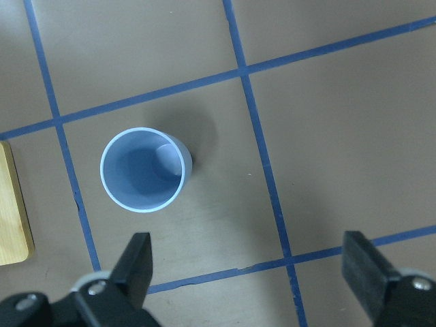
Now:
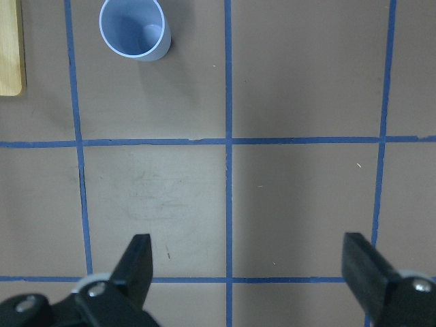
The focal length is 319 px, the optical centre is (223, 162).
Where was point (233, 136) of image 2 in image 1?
[293, 254]
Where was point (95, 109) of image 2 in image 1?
[118, 256]
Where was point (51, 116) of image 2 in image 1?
[68, 275]
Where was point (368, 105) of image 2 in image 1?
out of view
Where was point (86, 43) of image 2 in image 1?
[93, 181]
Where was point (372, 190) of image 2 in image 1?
out of view
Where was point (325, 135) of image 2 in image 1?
[413, 228]
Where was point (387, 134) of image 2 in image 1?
out of view
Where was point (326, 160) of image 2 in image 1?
[422, 259]
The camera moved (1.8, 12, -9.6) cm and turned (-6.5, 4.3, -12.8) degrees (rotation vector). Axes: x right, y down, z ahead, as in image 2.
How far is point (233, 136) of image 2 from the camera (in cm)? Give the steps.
Match in image 1: (293, 254)
Lens distortion: small
Corrected for the turn = (293, 254) rotated by (6.5, -4.3, 12.8) degrees = (250, 225)
Shift in y = 225 − 136 = 89 px
Pixels from centre = 225 − 162 = 63 px
Depth = (focal length × move down − pixels from centre × move ahead) ÷ shift = (319 × 12 − 63 × (-9.6)) ÷ 89 = (3828 − (-604.8)) ÷ 89 = 4432.8 ÷ 89 = 49.8 cm
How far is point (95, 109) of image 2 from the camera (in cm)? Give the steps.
Match in image 1: (118, 256)
Lens distortion: small
Corrected for the turn = (118, 256) rotated by (6.5, -4.3, 12.8) degrees = (79, 192)
Shift in y = 192 − 109 = 83 px
Pixels from centre = 192 − 162 = 30 px
Depth = (focal length × move down − pixels from centre × move ahead) ÷ shift = (319 × 12 − 30 × (-9.6)) ÷ 83 = (3828 − (-288)) ÷ 83 = 4116 ÷ 83 = 49.6 cm
